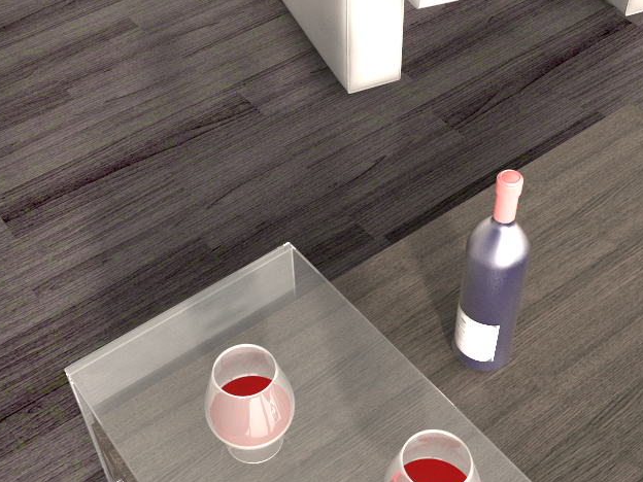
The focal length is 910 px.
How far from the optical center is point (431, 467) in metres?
1.12

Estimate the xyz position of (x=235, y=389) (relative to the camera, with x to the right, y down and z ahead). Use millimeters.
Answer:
(-113, 195, 1198)

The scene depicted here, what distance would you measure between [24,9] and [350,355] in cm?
176

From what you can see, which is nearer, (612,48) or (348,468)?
(348,468)

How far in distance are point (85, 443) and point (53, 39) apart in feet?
4.23

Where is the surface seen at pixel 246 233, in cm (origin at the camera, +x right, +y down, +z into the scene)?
(-16, -2, 196)

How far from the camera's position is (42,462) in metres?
1.60

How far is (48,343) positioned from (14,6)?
1252 millimetres

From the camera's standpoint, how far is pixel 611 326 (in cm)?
146

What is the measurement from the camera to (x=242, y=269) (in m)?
1.43

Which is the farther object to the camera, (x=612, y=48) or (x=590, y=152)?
(x=612, y=48)

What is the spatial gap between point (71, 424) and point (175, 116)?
871mm

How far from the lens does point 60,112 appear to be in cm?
225

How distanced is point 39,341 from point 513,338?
0.91 meters

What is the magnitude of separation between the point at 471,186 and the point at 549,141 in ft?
0.80

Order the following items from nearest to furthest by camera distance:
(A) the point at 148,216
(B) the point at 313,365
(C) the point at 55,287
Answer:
(B) the point at 313,365 < (C) the point at 55,287 < (A) the point at 148,216

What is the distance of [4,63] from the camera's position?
7.89 ft

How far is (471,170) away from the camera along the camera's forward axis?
2.07 meters

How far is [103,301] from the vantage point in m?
1.84

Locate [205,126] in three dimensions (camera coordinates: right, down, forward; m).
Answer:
(-0.28, -0.28, 2.20)

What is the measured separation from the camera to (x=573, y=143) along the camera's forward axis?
1753 mm

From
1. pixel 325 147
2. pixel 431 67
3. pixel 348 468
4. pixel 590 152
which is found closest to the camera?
pixel 348 468

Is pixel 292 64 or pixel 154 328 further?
pixel 292 64
